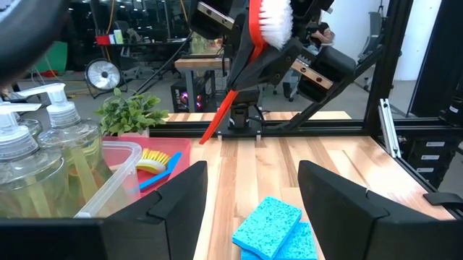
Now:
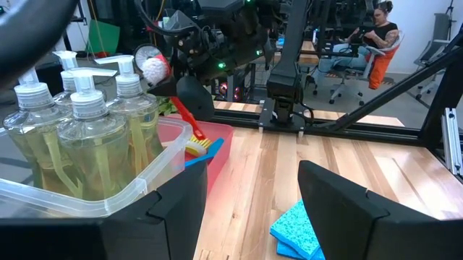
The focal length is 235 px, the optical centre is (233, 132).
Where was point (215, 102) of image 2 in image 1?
[172, 116]
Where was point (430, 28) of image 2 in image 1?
[366, 26]
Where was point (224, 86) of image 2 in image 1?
[185, 95]
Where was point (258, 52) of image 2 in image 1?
moved
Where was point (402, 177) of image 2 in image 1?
[352, 166]
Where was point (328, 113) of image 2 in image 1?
[283, 113]
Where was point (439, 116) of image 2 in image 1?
[376, 107]
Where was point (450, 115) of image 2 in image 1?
[384, 105]
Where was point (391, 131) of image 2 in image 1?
[339, 125]
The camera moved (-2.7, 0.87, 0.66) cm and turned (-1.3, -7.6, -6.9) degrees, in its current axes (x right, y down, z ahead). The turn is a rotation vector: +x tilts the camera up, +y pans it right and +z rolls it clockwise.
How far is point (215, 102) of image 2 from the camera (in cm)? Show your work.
In image 1: (172, 116)
Lens distortion: small
Corrected for the turn = (172, 116) rotated by (1.3, 7.6, 6.9) degrees = (207, 106)
Disparity in x = 207 - 215 = -8 px, too small to triangulate
Estimated depth: about 82.1 cm
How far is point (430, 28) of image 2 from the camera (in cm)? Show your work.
In image 1: (366, 26)
Lens distortion: small
Corrected for the turn = (366, 26) rotated by (1.3, 7.6, 6.9) degrees = (426, 30)
Disparity in x = 426 - 430 = -4 px, too small to triangulate
Estimated depth: about 330.1 cm
